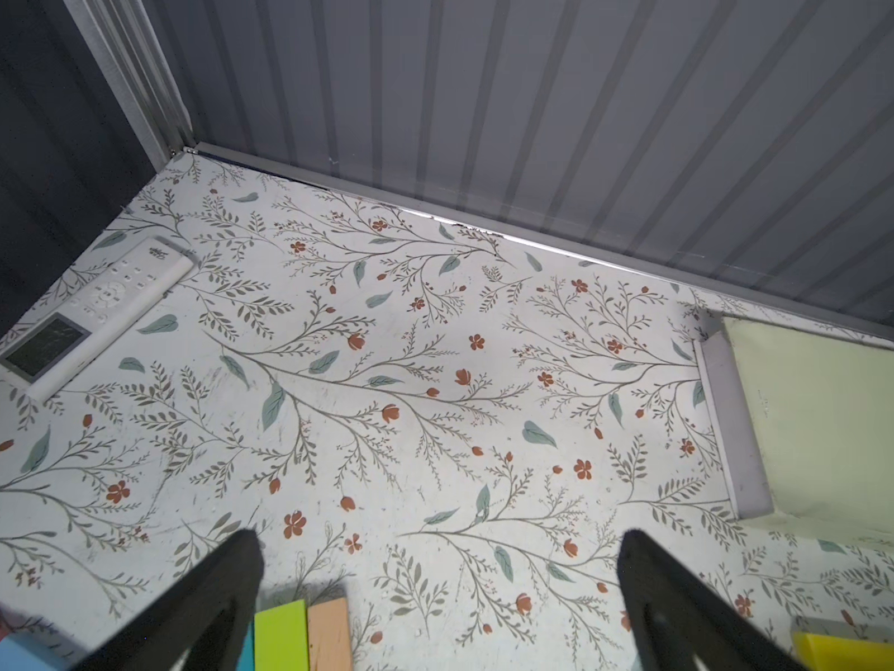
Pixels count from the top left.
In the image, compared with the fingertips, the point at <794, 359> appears higher.
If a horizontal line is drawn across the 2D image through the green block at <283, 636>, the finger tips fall above it.
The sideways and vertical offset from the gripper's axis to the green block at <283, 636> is 96mm to the left and 172mm down.
